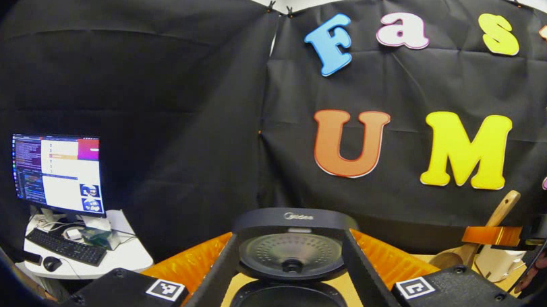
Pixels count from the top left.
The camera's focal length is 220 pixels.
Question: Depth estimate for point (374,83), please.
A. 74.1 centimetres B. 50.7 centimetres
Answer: A. 74.1 centimetres

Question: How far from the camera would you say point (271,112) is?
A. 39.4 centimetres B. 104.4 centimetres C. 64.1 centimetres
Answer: B. 104.4 centimetres

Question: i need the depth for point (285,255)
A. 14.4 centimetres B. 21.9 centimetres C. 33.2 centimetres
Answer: C. 33.2 centimetres

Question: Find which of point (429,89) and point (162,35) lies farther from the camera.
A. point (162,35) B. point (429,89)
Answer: A. point (162,35)

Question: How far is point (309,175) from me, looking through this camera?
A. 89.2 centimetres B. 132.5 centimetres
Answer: A. 89.2 centimetres

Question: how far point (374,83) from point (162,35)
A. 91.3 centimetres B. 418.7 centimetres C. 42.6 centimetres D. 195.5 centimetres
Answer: A. 91.3 centimetres

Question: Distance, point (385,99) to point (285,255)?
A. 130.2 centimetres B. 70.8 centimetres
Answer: B. 70.8 centimetres

